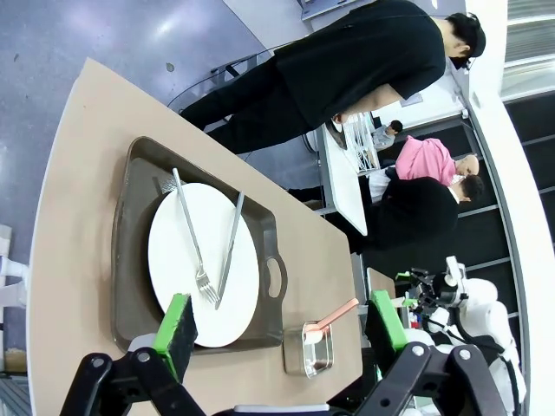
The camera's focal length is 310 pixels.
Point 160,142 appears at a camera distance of 0.468 meters.
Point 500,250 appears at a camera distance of 3.001 meters.
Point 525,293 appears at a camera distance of 2.598 meters.
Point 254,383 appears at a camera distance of 0.525 meters.
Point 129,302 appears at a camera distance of 0.351 meters.
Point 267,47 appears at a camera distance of 3.300 meters.
